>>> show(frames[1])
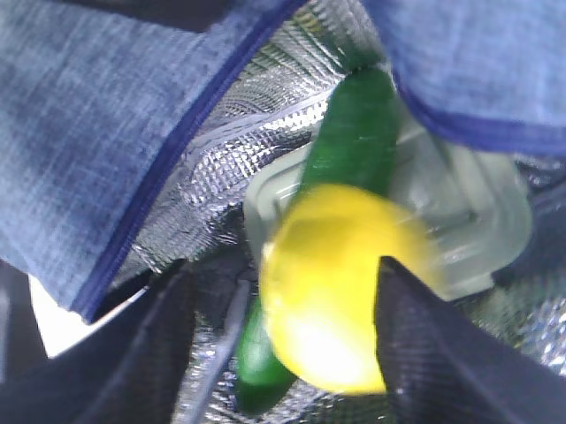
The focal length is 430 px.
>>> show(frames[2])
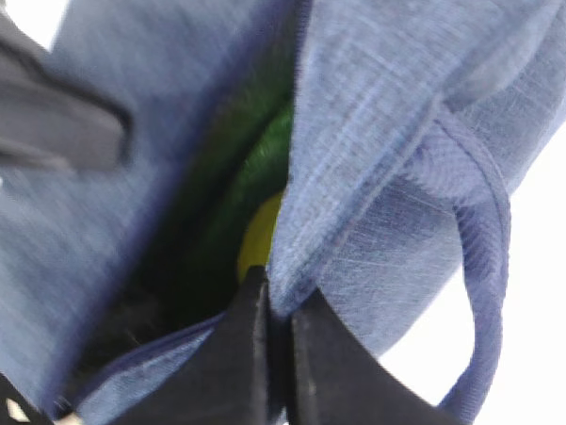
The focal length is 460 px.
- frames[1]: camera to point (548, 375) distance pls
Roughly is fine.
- Roughly 3 inches.
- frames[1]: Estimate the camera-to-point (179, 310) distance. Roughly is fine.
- 4 inches, roughly.
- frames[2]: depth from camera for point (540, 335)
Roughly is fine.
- Around 10 inches.
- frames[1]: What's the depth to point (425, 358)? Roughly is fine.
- 3 inches.
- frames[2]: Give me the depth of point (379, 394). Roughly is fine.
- The camera is 3 inches from point (379, 394).
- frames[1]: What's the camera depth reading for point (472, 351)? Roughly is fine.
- I'd say 3 inches.
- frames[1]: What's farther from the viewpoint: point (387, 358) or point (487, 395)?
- The more distant is point (387, 358).
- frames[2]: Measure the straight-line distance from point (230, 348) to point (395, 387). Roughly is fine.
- Straight line: 1 inch.
